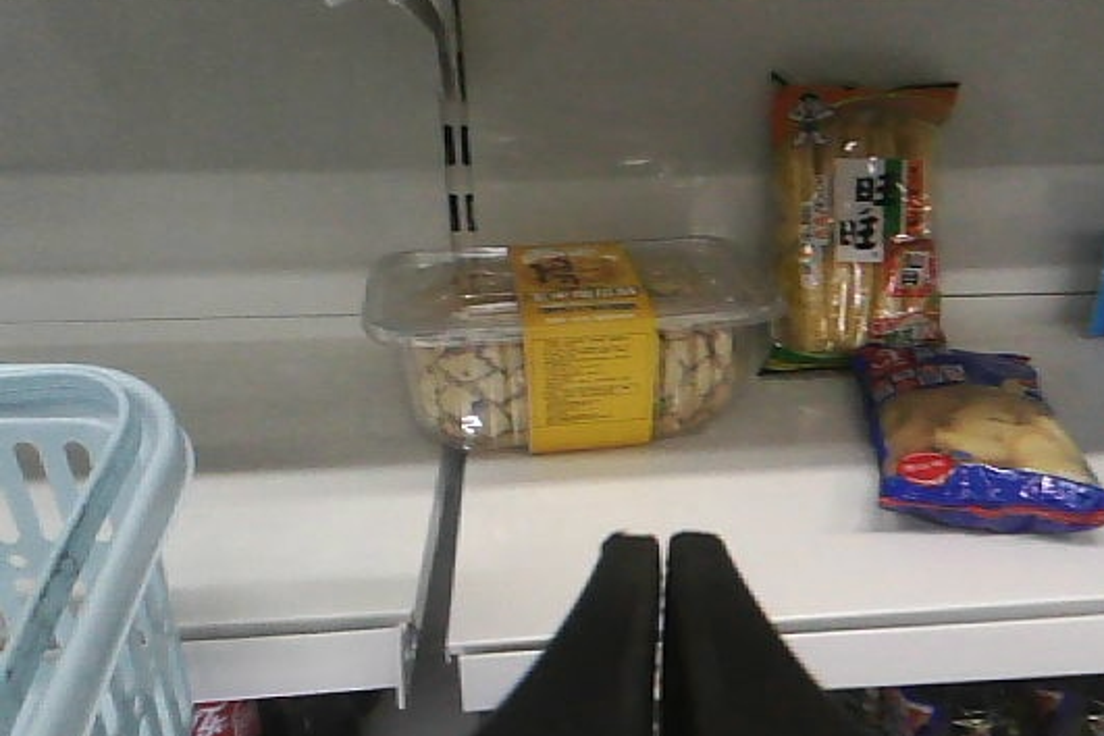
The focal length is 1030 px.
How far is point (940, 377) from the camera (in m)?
0.622
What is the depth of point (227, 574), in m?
0.500
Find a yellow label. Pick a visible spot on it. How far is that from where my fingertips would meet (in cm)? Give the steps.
Where the fingertips would meet: pixel (664, 612), depth ≈ 12.0 cm
Yellow label: pixel (589, 321), depth ≈ 56.2 cm
Ahead = object depth − fingertip depth = 56.2 − 12.0 = 44.2 cm
Right of the fingertips ≈ -4.1 cm
Down from the fingertips ≈ -4.9 cm
Total distance = √(ahead² + right² + down²) = √(44.2² + (-4.1)² + (-4.9)²) = 44.7 cm
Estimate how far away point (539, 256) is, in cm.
65.3
